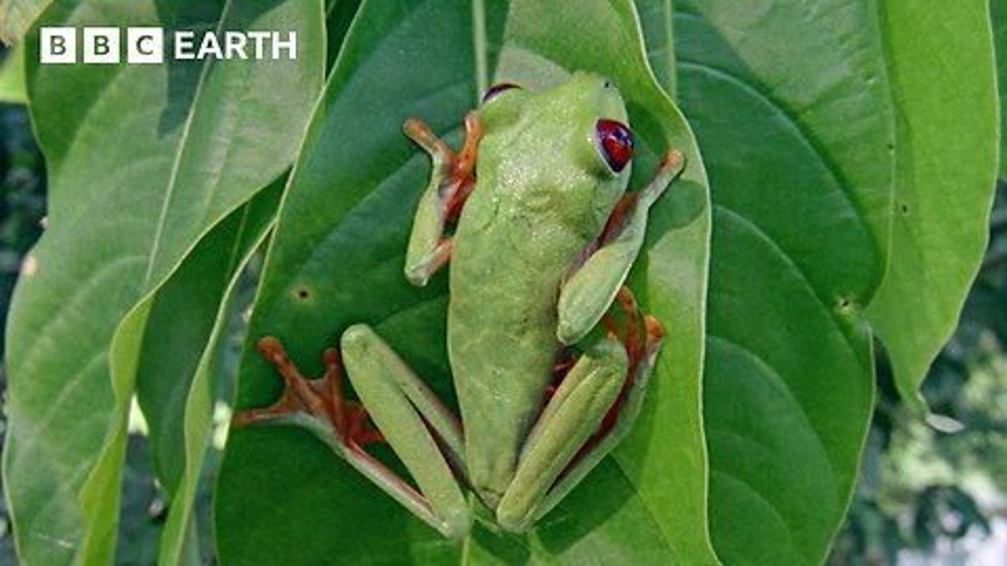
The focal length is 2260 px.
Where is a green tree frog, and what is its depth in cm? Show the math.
Location: (504, 313)
Edges: (416, 514), (609, 82)
Size in pixels = √((609 − 416)² + (514 − 82)²) = 473 px
Physical size ≈ 5.9 cm
Distance from the camera = focal length × physical size / size in pixels = 2260 × 5.9 / 473 = 28.2 cm
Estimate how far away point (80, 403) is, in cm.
30.2
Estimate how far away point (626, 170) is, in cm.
27.3
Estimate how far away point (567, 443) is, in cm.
28.5
